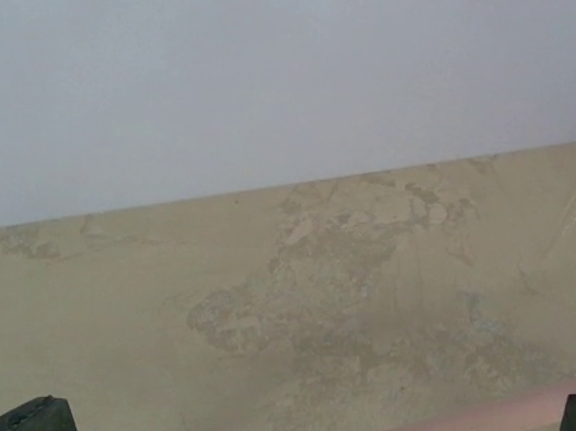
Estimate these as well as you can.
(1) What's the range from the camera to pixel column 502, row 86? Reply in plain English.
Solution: Pixel column 502, row 86 is at a depth of 694 millimeters.
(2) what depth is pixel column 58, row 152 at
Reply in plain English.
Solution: Pixel column 58, row 152 sits 532 millimeters from the camera.
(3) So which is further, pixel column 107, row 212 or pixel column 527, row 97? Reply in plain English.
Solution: In terms of distance to the camera, between pixel column 107, row 212 and pixel column 527, row 97 the larger belongs to pixel column 527, row 97.
